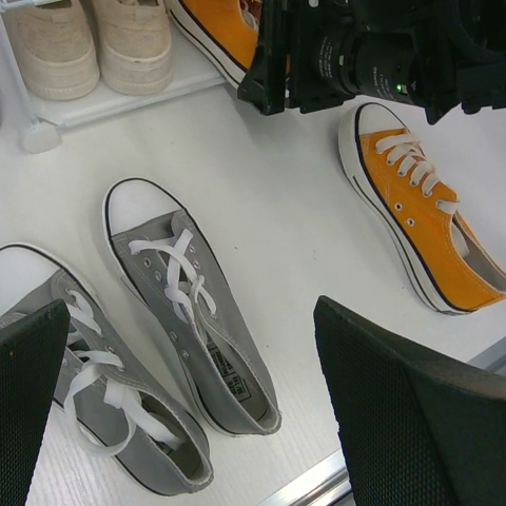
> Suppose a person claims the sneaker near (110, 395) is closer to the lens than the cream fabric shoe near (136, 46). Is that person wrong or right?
right
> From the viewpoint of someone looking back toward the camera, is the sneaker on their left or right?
right
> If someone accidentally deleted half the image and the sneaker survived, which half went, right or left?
right
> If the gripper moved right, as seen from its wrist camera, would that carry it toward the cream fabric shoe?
no
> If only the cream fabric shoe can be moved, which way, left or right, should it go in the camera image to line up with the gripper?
right
